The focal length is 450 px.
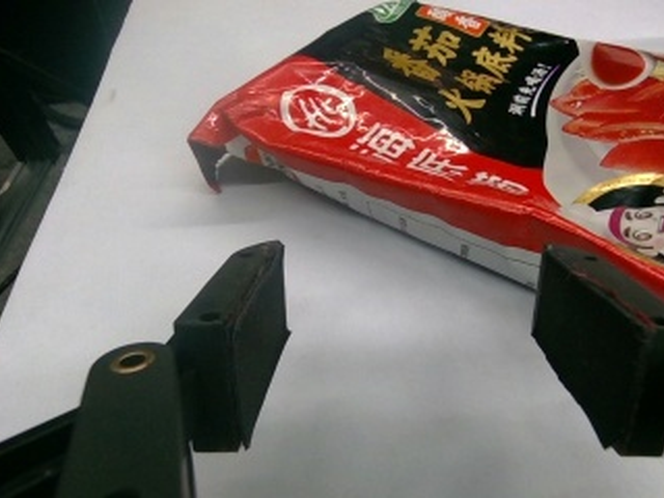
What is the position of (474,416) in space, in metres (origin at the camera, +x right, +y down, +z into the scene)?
(0.037, 0.044, 0.115)

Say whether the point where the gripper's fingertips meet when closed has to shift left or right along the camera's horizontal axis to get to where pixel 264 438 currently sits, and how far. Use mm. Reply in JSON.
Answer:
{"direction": "left", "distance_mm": 36}

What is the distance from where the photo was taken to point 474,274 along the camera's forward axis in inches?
5.68

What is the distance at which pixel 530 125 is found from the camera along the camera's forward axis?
163mm

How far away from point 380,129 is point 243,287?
0.10 metres

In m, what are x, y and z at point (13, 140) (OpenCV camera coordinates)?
(-0.823, -0.283, 1.231)

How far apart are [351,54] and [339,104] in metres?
0.03

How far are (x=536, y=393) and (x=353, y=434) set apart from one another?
5.0 centimetres

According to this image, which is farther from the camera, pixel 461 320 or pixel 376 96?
pixel 376 96

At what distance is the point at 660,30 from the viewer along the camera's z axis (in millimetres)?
255

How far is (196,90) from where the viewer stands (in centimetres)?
23.0

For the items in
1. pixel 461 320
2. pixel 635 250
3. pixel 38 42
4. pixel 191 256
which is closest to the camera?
pixel 635 250

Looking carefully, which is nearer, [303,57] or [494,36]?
[303,57]

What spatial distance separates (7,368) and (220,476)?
0.07 metres

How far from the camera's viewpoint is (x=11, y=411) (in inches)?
4.92

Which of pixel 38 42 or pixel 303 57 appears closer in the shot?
pixel 303 57

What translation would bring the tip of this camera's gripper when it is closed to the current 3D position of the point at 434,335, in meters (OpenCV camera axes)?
(0.012, 0.018, 0.019)

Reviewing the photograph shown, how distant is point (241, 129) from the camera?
151mm

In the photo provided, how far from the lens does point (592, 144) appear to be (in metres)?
0.14

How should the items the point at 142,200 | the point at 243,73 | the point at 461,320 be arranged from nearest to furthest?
the point at 461,320 < the point at 142,200 < the point at 243,73

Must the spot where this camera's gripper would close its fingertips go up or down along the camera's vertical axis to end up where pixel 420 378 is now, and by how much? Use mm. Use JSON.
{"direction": "down", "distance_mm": 28}

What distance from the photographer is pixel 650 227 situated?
0.11m

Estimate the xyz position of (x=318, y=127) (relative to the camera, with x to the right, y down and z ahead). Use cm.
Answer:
(-0.4, -4.2, 15.6)

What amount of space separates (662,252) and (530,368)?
46 millimetres

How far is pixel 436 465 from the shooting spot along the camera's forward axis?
0.354 feet

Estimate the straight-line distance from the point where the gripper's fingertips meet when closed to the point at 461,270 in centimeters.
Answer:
4.1
